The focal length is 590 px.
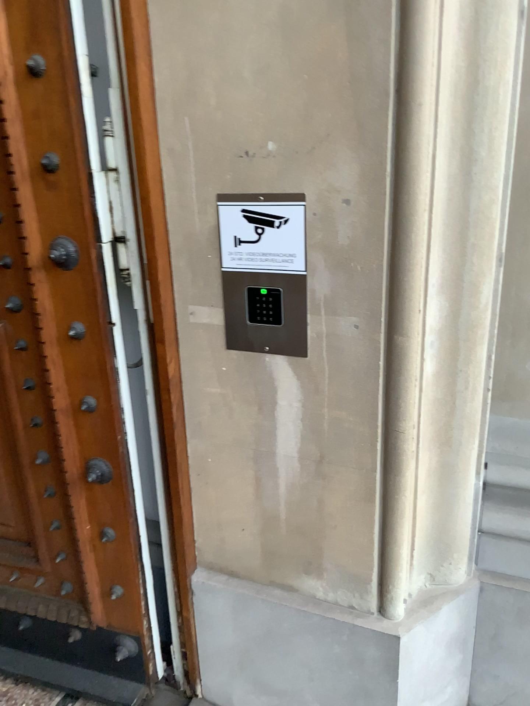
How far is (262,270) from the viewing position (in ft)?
4.14

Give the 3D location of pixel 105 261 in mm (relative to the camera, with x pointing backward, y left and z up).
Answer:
(-1352, 365, 192)

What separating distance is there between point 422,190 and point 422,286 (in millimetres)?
193

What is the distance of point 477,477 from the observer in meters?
1.52

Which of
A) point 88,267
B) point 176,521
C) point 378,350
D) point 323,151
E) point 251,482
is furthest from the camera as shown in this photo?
point 176,521

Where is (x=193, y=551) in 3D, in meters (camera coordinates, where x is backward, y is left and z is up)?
(-1.62, 0.19, -0.57)

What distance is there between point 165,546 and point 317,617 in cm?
52

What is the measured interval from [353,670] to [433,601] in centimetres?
26

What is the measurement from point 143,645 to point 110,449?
2.09 ft

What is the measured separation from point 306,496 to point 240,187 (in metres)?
0.73

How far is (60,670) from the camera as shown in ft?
5.90

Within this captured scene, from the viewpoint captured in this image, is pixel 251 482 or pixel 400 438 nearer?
pixel 400 438

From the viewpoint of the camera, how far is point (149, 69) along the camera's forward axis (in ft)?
3.99

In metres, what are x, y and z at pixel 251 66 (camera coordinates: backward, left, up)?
(-1.14, 0.02, 0.54)

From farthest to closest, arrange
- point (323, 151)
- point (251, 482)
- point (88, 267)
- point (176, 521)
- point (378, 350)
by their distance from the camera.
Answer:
point (176, 521)
point (251, 482)
point (88, 267)
point (378, 350)
point (323, 151)

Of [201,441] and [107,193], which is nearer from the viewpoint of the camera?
[107,193]

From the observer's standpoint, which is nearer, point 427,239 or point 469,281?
point 427,239

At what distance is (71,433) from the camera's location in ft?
4.89

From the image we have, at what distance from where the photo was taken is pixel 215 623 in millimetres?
1630

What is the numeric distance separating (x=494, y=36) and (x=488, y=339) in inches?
24.6

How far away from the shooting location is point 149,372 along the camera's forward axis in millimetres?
1455

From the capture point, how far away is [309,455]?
4.48 ft

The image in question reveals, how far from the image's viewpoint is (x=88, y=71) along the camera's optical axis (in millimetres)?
1447
